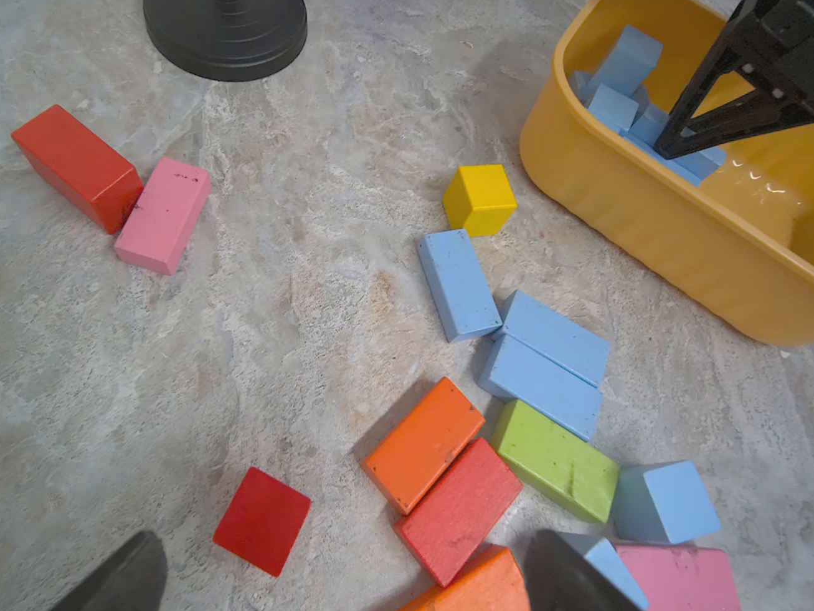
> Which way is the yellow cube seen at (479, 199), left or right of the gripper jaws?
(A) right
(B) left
A
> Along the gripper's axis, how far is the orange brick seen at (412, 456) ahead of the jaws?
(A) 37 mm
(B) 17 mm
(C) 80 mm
C
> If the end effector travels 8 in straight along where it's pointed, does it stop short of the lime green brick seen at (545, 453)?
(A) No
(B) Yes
A
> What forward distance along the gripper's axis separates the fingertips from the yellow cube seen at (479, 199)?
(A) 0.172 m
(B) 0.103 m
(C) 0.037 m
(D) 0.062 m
A
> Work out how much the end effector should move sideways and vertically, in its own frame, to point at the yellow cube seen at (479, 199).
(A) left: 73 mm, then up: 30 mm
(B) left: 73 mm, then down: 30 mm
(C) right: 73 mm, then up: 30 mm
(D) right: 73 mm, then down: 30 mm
C
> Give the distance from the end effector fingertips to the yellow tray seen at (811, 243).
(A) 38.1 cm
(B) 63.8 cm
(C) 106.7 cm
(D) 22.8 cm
A
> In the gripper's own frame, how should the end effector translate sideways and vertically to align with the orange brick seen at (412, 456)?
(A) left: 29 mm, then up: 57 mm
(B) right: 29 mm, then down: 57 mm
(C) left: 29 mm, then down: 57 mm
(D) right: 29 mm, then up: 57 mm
B
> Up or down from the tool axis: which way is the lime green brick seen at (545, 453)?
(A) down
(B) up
A
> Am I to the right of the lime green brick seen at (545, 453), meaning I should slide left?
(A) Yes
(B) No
B
